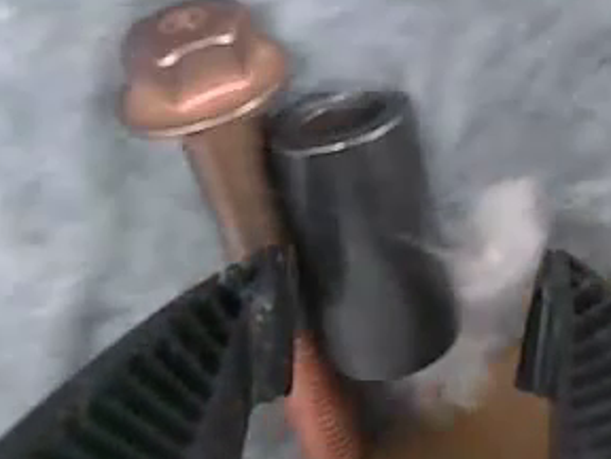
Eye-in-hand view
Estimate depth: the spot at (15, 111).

About 12.0 centimeters from the camera.

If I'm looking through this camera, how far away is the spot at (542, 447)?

Its depth is about 13.3 centimeters.

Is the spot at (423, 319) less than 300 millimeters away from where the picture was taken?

yes

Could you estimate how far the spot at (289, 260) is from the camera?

Around 11.9 centimeters.

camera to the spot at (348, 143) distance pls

It's roughly 11.2 centimeters from the lens.

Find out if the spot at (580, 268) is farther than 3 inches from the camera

yes

